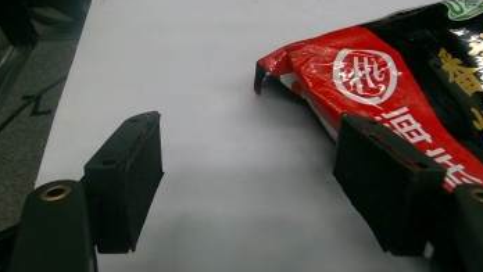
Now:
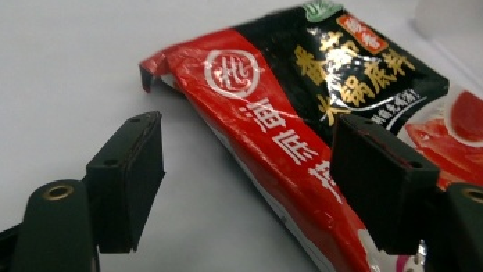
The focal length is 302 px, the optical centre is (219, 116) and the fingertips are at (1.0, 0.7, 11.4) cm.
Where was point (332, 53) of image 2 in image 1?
out of view
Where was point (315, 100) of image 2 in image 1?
[468, 114]
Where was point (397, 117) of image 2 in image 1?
out of view
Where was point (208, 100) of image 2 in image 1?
[339, 104]
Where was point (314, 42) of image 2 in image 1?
[460, 44]
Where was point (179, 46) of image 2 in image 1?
[303, 43]
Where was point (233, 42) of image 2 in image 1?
[365, 41]
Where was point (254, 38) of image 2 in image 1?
[389, 37]
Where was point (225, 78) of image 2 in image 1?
[356, 80]
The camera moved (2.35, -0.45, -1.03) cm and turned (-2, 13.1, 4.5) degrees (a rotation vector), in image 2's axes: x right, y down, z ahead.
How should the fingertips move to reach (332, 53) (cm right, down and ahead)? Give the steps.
Match in image 1: out of view, so can't triangulate
Depth by eye ≈ 17.6 cm
Right of the camera = (x - centre x) × depth / focal length = (332 - 219) × 17.6 / 302 = 6.6 cm
Down from the camera = (y - centre y) × depth / focal length = (53 - 116) × 17.6 / 302 = -3.7 cm
From the fingertips = (right, down, depth) - fingertips = (6.6, -3.7, 17.6) - (1.0, 0.7, 11.4) = (5.6, -4.4, 6.2) cm
Is that point where the fingertips would close? no
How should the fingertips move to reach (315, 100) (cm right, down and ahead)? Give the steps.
Match in image 1: (468, 114)
Lens distortion: small
Corrected for the turn = (468, 114) rotated by (2, -13.1, -4.5) degrees = (368, 90)
Parallax in x = 368 - 315 = 53 px
Pixels from centre = 368 - 219 = 149 px
Depth = (focal length × move right - pixels from centre × move ahead) / parallax = (302 × 2.35 - 149 × (-1.03)) / 53 = (709.7 - (-153.47)) / 53 = 863.17 / 53 = 16.3 cm
Right of the camera = (x - centre x) × depth / focal length = (315 - 219) × 16.3 / 302 = 5.2 cm
Down from the camera = (y - centre y) × depth / focal length = (100 - 116) × 16.3 / 302 = -0.9 cm
From the fingertips = (right, down, depth) - fingertips = (5.2, -0.9, 16.3) - (1.0, 0.7, 11.4) = (4.2, -1.6, 4.9) cm
Is that point where the fingertips would close? no
